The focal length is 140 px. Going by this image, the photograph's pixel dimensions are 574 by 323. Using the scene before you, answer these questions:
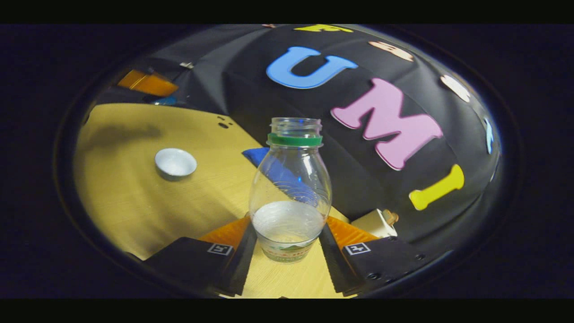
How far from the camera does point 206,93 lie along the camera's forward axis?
0.463m

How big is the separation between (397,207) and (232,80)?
1026mm

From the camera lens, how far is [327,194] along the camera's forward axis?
0.097 metres

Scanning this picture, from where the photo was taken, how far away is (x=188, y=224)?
0.154m

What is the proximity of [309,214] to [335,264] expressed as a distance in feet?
0.165

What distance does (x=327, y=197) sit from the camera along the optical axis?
97 mm

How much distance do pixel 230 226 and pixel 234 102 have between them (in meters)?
0.659

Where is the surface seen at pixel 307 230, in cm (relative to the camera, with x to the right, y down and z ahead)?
(1.6, 5.2, 9.7)

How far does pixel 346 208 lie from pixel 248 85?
0.801 meters

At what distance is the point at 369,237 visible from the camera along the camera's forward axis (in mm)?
81

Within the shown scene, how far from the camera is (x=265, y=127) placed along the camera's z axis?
56.5 centimetres

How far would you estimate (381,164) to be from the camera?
420 millimetres

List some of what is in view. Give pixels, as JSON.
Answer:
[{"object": "table", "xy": [134, 198]}, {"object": "bottle", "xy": [264, 161]}]

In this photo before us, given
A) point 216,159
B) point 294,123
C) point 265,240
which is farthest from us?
point 216,159

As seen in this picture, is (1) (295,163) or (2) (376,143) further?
(2) (376,143)

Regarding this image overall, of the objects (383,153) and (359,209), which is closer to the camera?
(383,153)

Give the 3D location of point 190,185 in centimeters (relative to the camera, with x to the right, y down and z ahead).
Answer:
(-19.3, 3.0, 21.5)

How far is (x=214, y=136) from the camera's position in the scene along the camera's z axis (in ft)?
1.338
